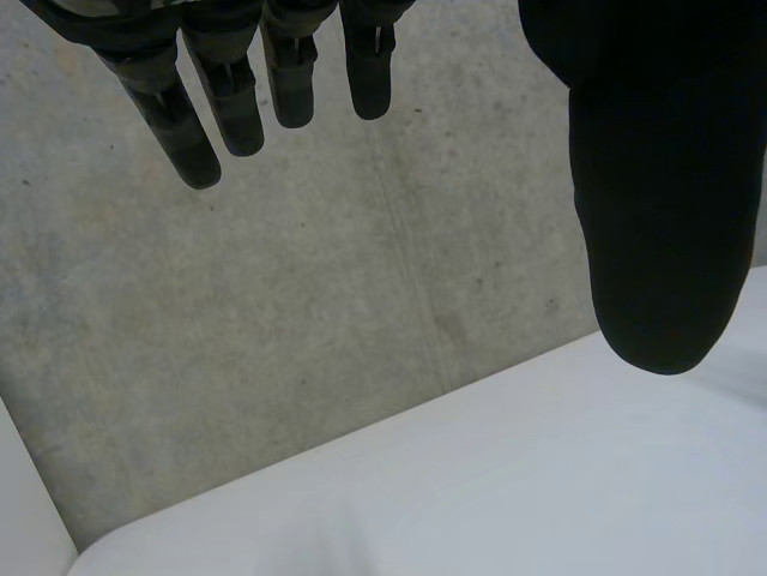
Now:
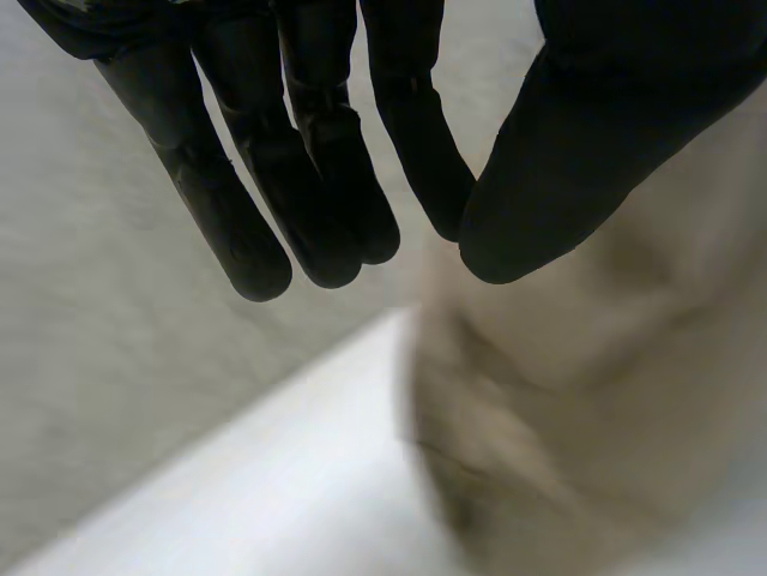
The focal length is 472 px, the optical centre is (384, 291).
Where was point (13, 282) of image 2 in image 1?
[297, 273]
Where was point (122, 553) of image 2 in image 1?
[354, 490]
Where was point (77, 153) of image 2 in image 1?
[354, 181]
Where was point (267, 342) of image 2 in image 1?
[454, 350]
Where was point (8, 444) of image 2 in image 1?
[275, 383]
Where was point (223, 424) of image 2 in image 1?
[408, 404]
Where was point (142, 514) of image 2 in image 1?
[358, 462]
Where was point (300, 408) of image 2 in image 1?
[479, 420]
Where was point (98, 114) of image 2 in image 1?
[374, 152]
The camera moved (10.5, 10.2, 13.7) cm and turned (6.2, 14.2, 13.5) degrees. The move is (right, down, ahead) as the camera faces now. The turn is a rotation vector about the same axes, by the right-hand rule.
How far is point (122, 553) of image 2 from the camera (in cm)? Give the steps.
Match in image 1: (354, 490)
Lens distortion: small
With the camera's turn undone = (354, 490) rotated by (-6.2, -14.2, -13.5) degrees = (288, 578)
Disparity in x = 288 - 122 = 166 px
Pixels from centre = 288 - 384 = -96 px
Depth = (focal length * move right - pixels from centre * move ahead) / disparity = (472 * 10.5 - (-96) * 13.7) / 166 = (4956 - (-1315.2)) / 166 = 6271.2 / 166 = 37.8 cm
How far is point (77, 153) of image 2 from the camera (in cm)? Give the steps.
Match in image 1: (354, 181)
Lens distortion: small
With the camera's turn undone = (354, 181) rotated by (-6.2, -14.2, -13.5) degrees = (215, 254)
Disparity in x = 215 - 77 = 138 px
Pixels from centre = 215 - 384 = -169 px
Depth = (focal length * move right - pixels from centre * move ahead) / disparity = (472 * 10.5 - (-169) * 13.7) / 138 = (4956 - (-2315.3)) / 138 = 7271.3 / 138 = 52.7 cm
